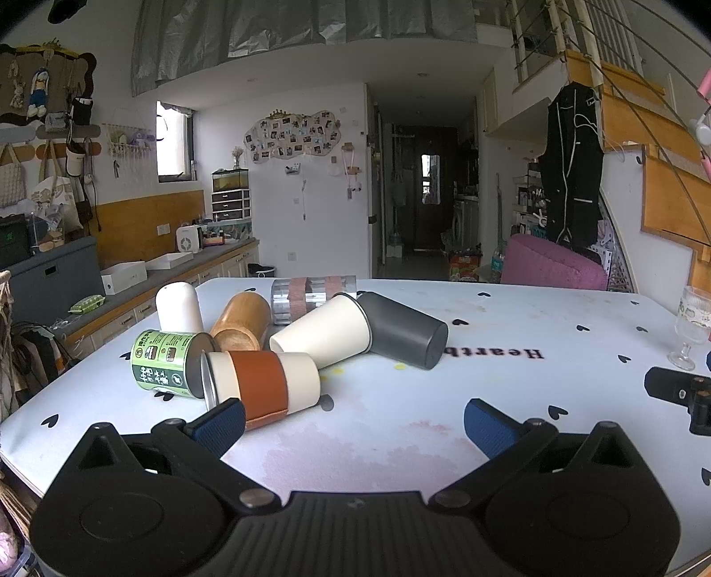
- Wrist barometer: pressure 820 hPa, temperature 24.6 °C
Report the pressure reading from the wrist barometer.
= The wrist barometer reads a pressure of 820 hPa.
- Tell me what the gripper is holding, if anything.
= Nothing, it is empty.
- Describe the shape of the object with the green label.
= It is a cylinder lying on its side.
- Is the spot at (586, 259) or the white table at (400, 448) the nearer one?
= white table at (400, 448)
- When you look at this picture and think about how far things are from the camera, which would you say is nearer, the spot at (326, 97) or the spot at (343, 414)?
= spot at (343, 414)
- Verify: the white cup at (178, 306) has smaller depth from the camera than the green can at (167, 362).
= Nope
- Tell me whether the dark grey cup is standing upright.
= No, it isn't.
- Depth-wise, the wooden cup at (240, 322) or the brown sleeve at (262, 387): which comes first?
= brown sleeve
